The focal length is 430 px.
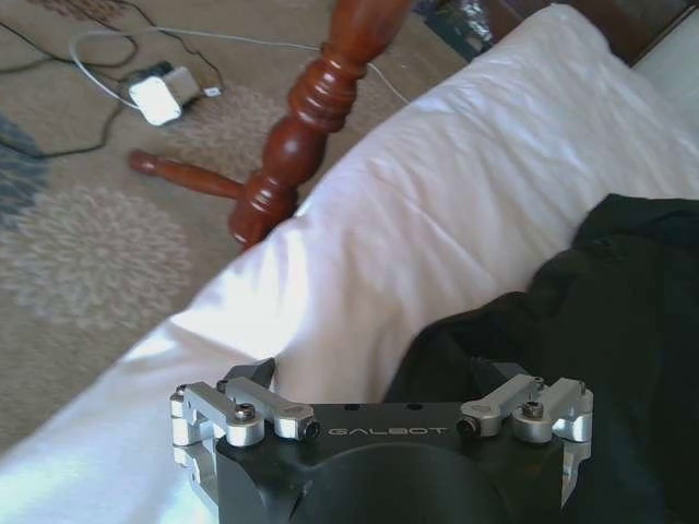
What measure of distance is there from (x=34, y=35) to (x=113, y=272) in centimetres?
70.5

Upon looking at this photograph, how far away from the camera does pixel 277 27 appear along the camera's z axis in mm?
1691

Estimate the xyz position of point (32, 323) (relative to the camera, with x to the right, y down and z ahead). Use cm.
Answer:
(-54.0, 9.5, 72.0)

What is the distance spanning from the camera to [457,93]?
563mm

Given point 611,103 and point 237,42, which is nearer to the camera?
point 611,103

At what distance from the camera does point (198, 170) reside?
3.113 ft

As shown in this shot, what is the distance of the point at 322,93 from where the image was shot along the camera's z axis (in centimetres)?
65.1

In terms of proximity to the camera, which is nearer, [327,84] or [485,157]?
[485,157]

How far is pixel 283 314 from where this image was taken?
23.4 centimetres

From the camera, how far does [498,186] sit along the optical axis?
16.95 inches

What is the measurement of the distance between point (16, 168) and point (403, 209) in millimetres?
897

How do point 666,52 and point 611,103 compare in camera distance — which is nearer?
point 611,103

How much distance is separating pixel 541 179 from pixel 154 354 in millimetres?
466

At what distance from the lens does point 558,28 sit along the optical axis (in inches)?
43.86

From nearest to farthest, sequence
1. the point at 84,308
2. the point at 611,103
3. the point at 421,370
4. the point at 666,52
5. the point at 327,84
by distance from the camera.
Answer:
the point at 421,370 < the point at 327,84 < the point at 84,308 < the point at 611,103 < the point at 666,52

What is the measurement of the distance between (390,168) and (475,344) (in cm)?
16.5

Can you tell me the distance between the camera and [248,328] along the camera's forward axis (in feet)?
0.748

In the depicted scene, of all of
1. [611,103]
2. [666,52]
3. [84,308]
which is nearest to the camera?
[84,308]

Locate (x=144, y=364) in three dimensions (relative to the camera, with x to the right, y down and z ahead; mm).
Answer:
(-100, 47, 207)

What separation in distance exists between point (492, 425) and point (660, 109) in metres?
1.474

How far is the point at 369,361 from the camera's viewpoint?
24.1cm

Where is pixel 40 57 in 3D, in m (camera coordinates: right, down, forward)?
(-0.750, -0.508, 1.030)
